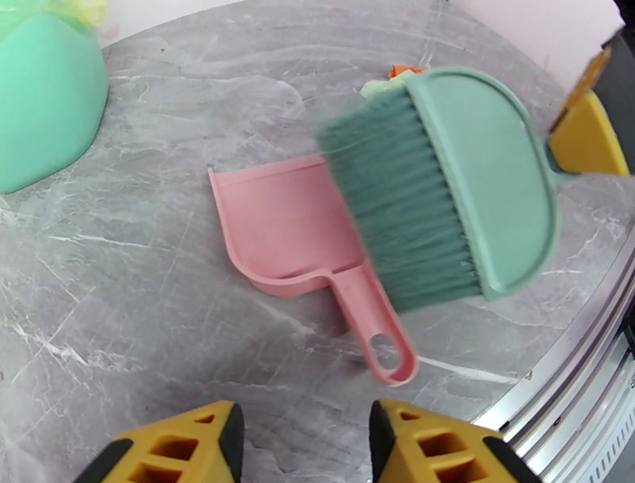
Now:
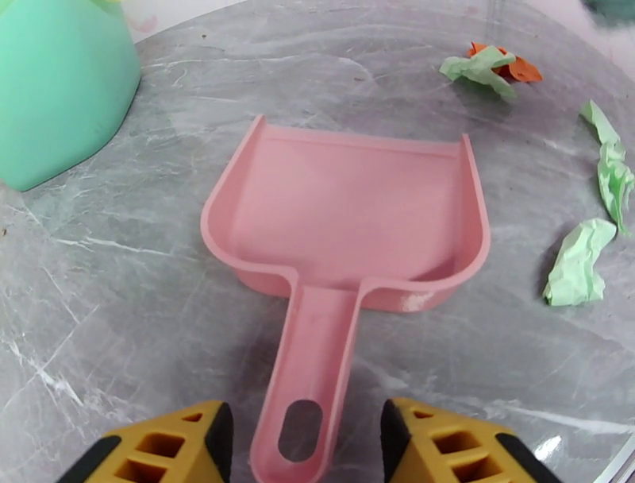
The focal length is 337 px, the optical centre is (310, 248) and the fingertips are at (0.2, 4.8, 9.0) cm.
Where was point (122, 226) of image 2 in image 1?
[107, 224]
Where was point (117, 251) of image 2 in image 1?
[105, 245]
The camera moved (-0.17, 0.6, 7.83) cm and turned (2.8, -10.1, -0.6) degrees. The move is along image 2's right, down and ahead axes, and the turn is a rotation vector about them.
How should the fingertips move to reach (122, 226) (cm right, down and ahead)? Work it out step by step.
In image 1: (107, 224)
Lens distortion: too large to triangulate
Depth: about 20.1 cm
Right of the camera: about -12.8 cm
Down from the camera: about -1.5 cm
Offset = (right, down, depth) - fingertips = (-12.8, -1.5, 20.1) - (0.2, 4.8, 9.0) = (-13.0, -6.3, 11.1) cm
Is that point where the fingertips would close? no
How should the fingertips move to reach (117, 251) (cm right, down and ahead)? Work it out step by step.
In image 1: (105, 245)
Lens distortion: too large to triangulate
Depth: about 19.1 cm
Right of the camera: about -12.6 cm
Down from the camera: about 0.2 cm
Offset = (right, down, depth) - fingertips = (-12.6, 0.2, 19.1) - (0.2, 4.8, 9.0) = (-12.8, -4.6, 10.1) cm
Is that point where the fingertips would close? no
